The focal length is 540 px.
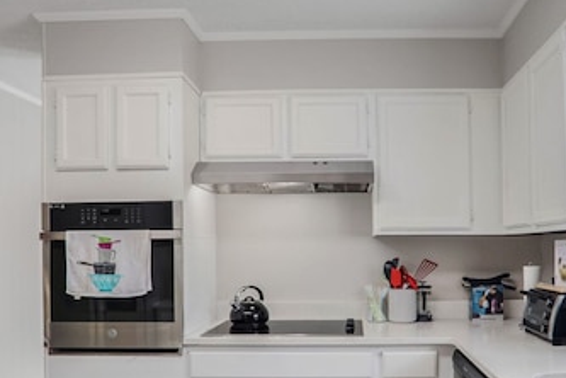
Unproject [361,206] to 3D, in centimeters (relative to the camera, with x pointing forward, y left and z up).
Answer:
(315, -47, -11)

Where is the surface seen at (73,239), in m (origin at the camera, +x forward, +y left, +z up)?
(2.65, 0.99, -0.25)

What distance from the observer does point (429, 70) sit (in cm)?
298

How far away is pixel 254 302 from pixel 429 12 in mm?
1748

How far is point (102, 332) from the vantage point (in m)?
2.62

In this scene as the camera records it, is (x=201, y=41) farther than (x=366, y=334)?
Yes

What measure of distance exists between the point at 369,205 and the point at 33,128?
2.63 meters

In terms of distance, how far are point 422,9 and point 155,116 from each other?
4.71 ft

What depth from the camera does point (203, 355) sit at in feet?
8.37

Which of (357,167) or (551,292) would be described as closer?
(551,292)

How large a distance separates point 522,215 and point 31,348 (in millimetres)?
3513

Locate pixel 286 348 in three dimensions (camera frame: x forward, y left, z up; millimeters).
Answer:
(2490, -20, -755)

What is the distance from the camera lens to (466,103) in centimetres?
291

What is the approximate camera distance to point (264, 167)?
283 cm

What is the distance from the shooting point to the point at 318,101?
2.98 m

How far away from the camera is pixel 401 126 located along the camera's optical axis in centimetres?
292

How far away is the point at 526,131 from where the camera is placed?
2.48m

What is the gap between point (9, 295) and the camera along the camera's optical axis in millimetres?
3832

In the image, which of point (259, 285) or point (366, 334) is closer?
point (366, 334)

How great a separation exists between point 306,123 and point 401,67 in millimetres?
616

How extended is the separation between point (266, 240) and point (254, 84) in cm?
90
